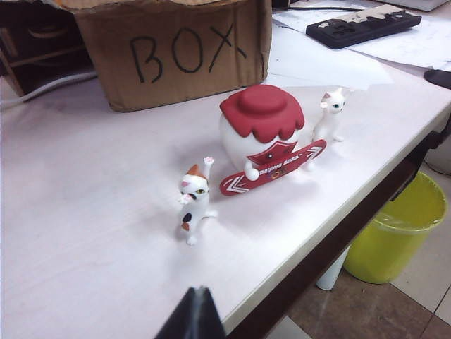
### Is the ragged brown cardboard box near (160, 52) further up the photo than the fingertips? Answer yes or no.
yes

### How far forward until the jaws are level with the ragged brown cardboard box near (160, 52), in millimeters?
281 millimeters

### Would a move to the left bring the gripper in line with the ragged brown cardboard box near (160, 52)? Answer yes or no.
yes

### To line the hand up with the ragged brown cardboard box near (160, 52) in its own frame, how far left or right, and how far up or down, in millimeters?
66 millimeters left, 25 millimeters up

